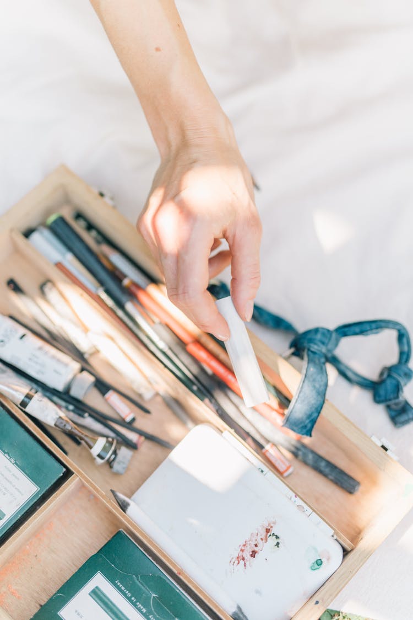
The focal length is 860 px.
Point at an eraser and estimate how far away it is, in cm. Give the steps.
Location: (243, 356)
Edge pixels: (224, 297), (257, 404)
Size in pixels = √((257 − 224)² + (404 − 297)²) = 112 px
Actual size ≈ 7.5 cm
Distance from the camera = focal length × actual size / size in pixels = 860 × 7.5 / 112 = 57.6 cm
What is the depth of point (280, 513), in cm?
56.4
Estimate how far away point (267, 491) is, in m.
0.57
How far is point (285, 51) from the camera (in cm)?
71.6
